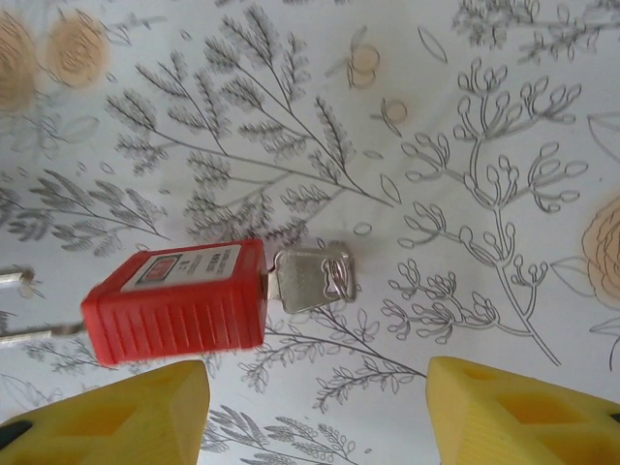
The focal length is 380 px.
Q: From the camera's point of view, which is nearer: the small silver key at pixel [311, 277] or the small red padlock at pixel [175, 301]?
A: The small red padlock
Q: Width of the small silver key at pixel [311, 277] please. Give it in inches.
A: 0.9 inches
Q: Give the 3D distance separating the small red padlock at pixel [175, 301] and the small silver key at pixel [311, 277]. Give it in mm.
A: 58 millimeters
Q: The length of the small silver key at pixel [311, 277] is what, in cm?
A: 3.1 centimeters
